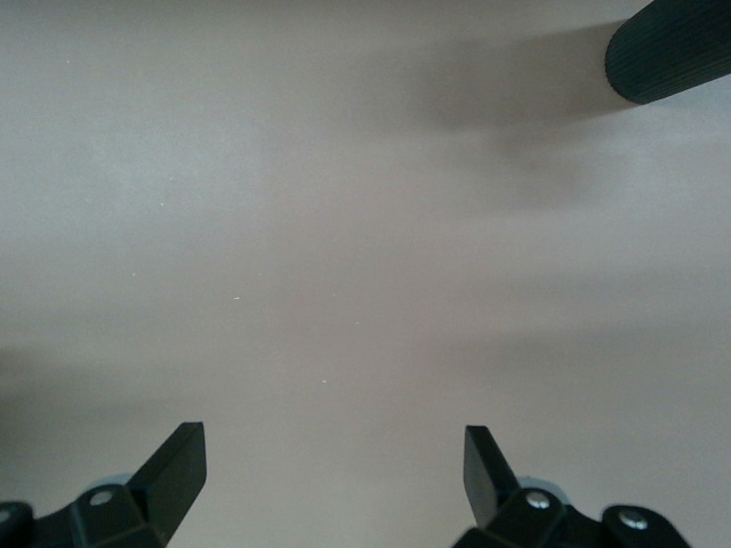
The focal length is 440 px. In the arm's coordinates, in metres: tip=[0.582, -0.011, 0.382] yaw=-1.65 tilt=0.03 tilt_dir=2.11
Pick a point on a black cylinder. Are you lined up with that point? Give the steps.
Black cylinder: pixel (674, 48)
Where the gripper would land: (363, 283)
Gap right in the picture ≈ 0.276 m
Gap up in the picture ≈ 0.224 m
Picture right, in the arm's axes = (cos(yaw), sin(yaw)) = (cos(-1.65), sin(-1.65)) = (-0.079, -0.997)
Picture up, in the arm's axes = (-sin(yaw), cos(yaw)) = (0.997, -0.079)
Move = gap right * picture right + gap up * picture up = 0.276 * (-0.079, -0.997) + 0.224 * (0.997, -0.079) = (0.202, -0.293) m
Goal = tip + move = (0.582, -0.011) + (0.202, -0.293) = (0.784, -0.304) m
Length of the move = sqrt(0.202^2 + (-0.293)^2) = 0.356 m
Lined up (within 0.02 m)? 0.356 >= 0.02, so no
